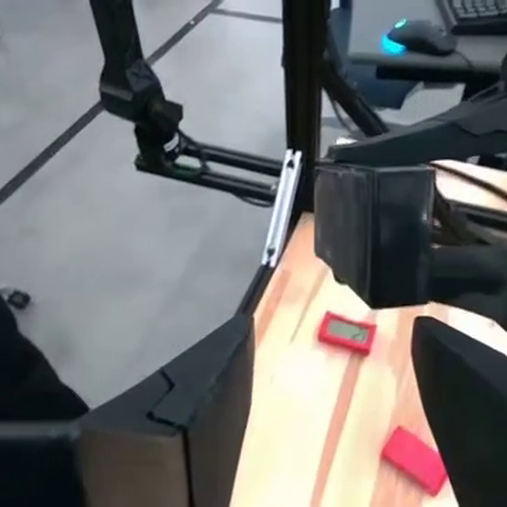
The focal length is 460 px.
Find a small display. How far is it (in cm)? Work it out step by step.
Position in the image: (345, 333)
Endpoints: (320, 326), (372, 340)
Apparent size = √((372 - 320)² + (340 - 326)²) = 54 px
Physical size ≈ 6.2 cm
Depth = focal length · physical size / apparent size = 460 · 6.2 / 54 = 52.8 cm
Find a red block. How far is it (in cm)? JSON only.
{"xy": [414, 458], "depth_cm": 43.8}
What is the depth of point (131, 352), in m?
1.537
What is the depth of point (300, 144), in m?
0.581
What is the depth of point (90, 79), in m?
2.715
